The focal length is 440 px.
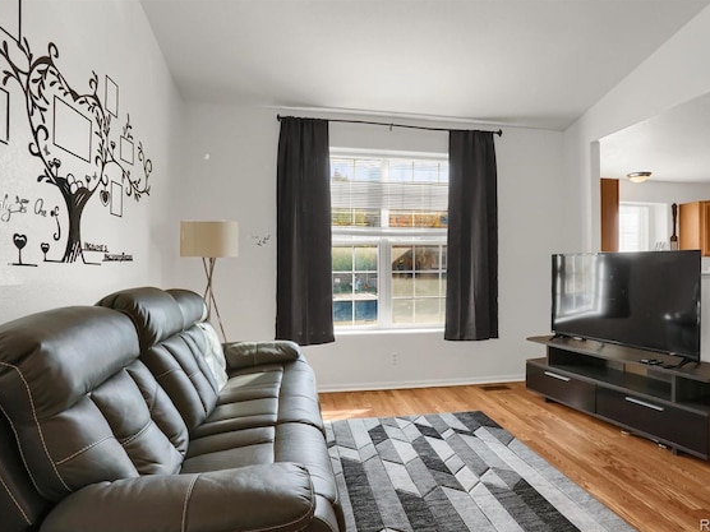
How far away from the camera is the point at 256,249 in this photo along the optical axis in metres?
3.88

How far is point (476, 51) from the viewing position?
3.24 m

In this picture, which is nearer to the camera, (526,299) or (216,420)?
(216,420)

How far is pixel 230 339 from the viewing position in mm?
3864

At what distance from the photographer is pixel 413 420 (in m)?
3.23

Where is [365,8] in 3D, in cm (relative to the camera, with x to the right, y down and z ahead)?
(7, -168, 283)

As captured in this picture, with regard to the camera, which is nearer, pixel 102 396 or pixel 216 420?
pixel 102 396

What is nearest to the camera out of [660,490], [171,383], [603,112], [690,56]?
[171,383]

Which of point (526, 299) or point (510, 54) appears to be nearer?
point (510, 54)

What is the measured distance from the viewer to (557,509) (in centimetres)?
203

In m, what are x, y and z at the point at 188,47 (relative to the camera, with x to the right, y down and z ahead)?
(-1.19, -1.56, 3.17)

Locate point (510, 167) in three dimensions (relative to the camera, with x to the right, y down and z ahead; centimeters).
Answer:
(156, -98, 430)

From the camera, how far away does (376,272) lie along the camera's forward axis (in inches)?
167

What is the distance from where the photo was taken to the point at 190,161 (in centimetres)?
382

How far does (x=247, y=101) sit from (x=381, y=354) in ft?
8.36

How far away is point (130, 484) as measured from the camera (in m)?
1.10

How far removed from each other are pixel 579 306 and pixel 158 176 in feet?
11.3

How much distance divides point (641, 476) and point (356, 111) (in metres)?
3.41

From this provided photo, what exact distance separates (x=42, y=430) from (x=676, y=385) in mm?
3170

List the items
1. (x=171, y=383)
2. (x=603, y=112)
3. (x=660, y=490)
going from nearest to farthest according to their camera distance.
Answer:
(x=171, y=383) → (x=660, y=490) → (x=603, y=112)

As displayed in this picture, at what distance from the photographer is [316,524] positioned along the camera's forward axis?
3.58 ft

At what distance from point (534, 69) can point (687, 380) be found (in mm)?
2527

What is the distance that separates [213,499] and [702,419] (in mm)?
2769
